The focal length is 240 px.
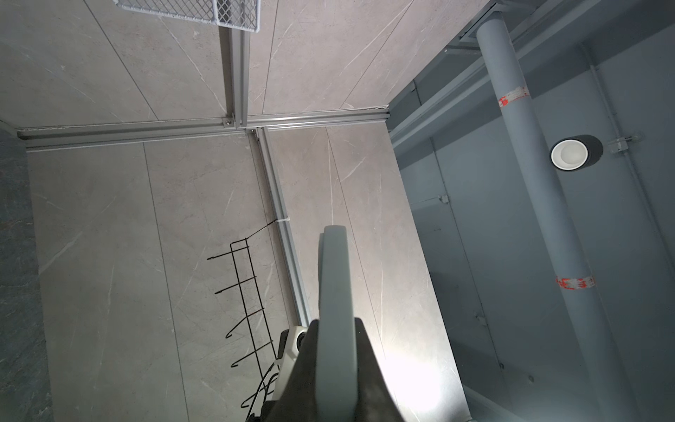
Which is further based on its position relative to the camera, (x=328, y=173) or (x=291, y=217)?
(x=328, y=173)

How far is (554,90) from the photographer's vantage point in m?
2.000

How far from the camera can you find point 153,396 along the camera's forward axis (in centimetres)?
51.4

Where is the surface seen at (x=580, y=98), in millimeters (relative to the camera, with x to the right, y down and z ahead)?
(1931, -754, 1871)

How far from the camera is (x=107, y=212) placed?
0.546 m

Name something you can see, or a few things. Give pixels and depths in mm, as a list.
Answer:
- phone case (336,292): 80 mm

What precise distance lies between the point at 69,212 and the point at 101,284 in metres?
0.165

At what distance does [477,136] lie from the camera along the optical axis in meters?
2.705

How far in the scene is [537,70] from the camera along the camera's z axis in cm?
208.8

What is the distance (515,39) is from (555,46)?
0.920 feet

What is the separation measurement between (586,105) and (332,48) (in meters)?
2.400

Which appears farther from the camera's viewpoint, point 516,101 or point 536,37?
point 536,37

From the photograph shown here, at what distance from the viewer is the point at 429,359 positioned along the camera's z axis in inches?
30.44

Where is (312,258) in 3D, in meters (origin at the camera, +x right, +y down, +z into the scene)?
(-0.075, 0.161, 0.697)

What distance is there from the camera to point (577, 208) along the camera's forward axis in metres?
1.983

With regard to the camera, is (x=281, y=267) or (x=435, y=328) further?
(x=435, y=328)

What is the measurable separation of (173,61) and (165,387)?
64.1cm

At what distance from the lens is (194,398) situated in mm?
539
